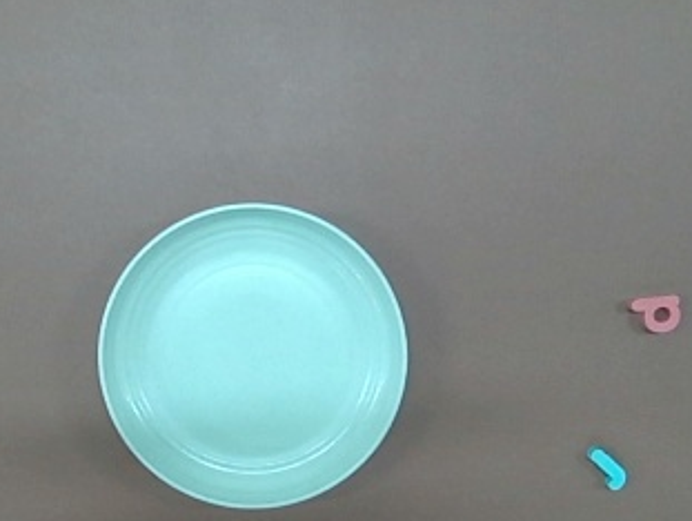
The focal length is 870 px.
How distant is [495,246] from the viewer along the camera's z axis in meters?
0.588

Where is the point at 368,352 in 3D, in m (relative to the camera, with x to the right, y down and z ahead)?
(0.014, 0.061, 0.569)

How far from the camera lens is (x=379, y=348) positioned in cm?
56.6

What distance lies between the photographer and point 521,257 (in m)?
0.590

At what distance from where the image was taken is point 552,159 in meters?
0.590

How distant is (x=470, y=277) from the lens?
0.587 meters

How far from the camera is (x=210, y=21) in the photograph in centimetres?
56.0

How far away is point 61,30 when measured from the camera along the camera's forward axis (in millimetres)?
549

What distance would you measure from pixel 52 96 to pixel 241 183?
133mm

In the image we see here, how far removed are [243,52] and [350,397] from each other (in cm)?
23.3

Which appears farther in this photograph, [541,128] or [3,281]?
[541,128]

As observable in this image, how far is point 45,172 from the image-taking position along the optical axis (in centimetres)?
55.1

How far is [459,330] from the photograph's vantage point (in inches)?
23.12

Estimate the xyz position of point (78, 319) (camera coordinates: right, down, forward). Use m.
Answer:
(-0.177, 0.039, 0.557)

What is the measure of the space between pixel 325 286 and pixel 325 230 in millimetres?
41

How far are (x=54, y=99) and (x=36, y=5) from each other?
58 mm

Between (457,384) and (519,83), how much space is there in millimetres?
200

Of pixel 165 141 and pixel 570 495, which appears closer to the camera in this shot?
pixel 165 141

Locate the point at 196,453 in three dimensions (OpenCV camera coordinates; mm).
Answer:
(-100, 128, 561)

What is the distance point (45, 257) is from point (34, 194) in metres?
0.041
